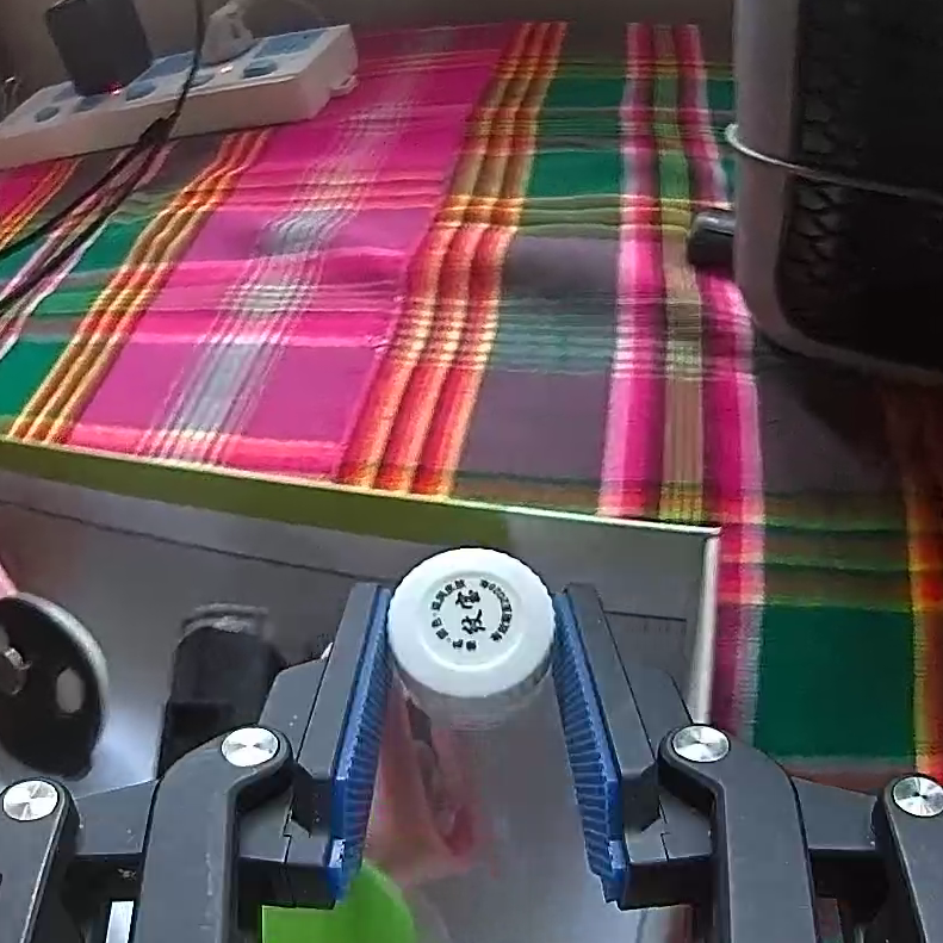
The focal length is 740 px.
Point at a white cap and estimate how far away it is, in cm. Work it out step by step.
Position in the image: (472, 620)
Edge pixels: (470, 547), (470, 726)
Size in pixels = 726 − 547 = 179 px
Actual size ≈ 2.9 cm
Depth = focal length × actual size ÷ size in pixels = 740 × 2.9 ÷ 179 = 12.0 cm
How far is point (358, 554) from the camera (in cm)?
15.3
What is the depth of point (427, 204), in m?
0.266
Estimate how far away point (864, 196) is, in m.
0.140
